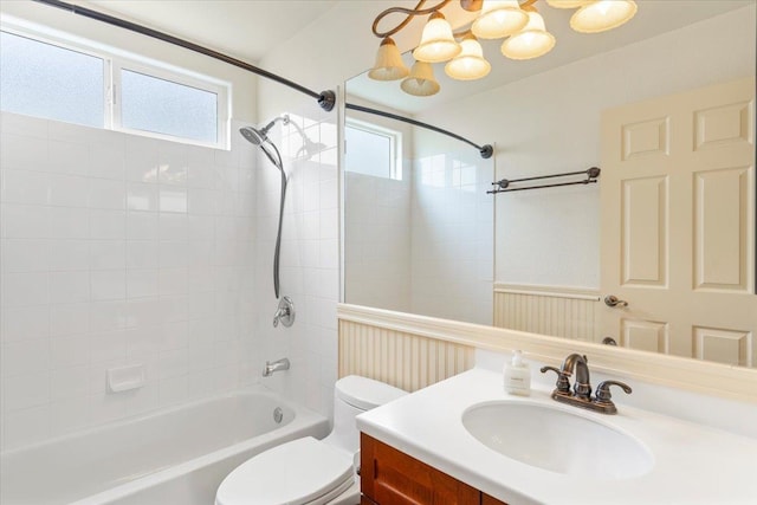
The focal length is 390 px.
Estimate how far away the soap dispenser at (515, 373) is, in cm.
108.2
